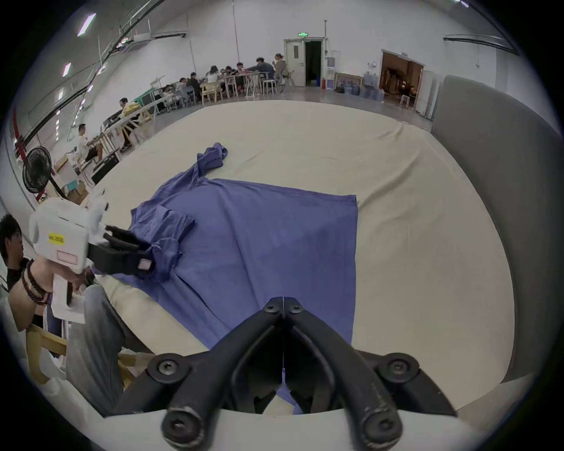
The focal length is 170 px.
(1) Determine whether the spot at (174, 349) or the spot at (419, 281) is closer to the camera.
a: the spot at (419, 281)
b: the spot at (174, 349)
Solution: b
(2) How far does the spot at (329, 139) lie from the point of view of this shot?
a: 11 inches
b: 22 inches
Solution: b
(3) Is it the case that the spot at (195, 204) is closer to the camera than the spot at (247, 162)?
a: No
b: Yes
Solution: b
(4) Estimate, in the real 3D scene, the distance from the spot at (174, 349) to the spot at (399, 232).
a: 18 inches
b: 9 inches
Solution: a
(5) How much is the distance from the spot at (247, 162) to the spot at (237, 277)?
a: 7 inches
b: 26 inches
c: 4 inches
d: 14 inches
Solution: d
